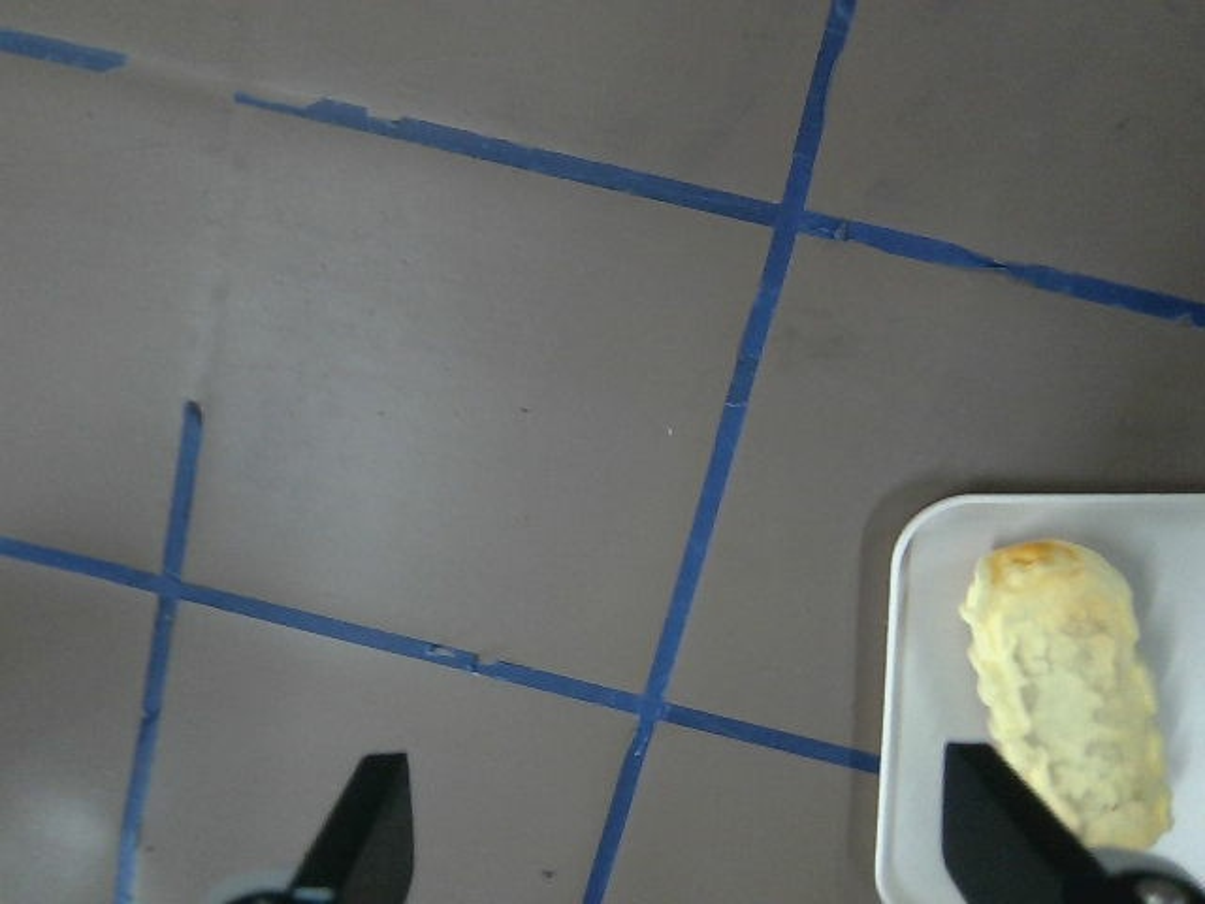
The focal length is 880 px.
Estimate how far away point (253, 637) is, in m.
0.431
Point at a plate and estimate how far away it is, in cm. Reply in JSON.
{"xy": [1153, 535], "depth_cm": 38.7}
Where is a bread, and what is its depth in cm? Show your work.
Pixel: (1047, 611)
Edge pixels: (1031, 543), (1102, 846)
Span in the image = √((1102 - 1031)² + (846 - 543)²) = 311 px
Actual span ≈ 13.1 cm
Depth = focal length × actual span / span in the image = 880 × 13.1 / 311 = 37.1 cm
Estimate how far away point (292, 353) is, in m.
0.402
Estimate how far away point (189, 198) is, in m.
0.391
